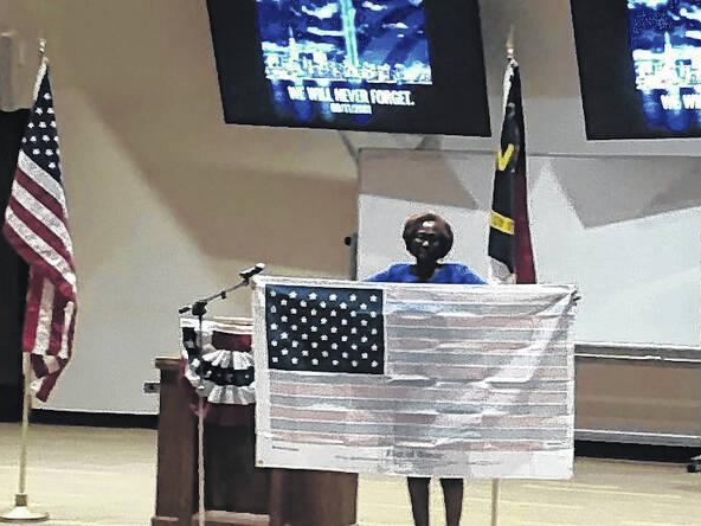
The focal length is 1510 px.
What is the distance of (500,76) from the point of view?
34.3 feet

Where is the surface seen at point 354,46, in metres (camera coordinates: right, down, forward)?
(0.03, -1.42, 9.88)

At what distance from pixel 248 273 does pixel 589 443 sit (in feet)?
17.9

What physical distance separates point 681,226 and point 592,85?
3.59 feet

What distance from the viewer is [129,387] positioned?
11.4 meters

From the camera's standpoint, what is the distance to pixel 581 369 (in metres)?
10.5

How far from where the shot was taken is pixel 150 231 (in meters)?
11.3

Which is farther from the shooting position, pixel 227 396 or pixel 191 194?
pixel 191 194

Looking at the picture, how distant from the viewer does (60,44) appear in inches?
448

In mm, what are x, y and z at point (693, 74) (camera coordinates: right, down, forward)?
(2095, -1154, 9213)

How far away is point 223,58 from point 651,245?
3.12 m

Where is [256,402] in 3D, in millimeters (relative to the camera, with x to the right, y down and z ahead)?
(-366, 541, 5863)

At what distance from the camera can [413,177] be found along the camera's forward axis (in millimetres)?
10188

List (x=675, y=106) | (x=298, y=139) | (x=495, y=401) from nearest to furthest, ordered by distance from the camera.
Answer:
(x=495, y=401)
(x=675, y=106)
(x=298, y=139)

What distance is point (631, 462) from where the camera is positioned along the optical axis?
1031cm

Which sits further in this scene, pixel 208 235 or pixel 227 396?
pixel 208 235

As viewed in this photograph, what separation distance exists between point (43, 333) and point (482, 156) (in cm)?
370

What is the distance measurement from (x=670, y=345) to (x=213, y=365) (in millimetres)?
4185

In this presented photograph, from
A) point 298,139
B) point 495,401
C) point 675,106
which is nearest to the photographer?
point 495,401

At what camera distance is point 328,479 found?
661cm

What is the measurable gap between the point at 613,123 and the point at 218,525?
13.5 feet

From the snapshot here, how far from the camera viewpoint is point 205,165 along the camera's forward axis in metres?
11.2

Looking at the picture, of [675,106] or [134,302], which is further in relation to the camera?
[134,302]
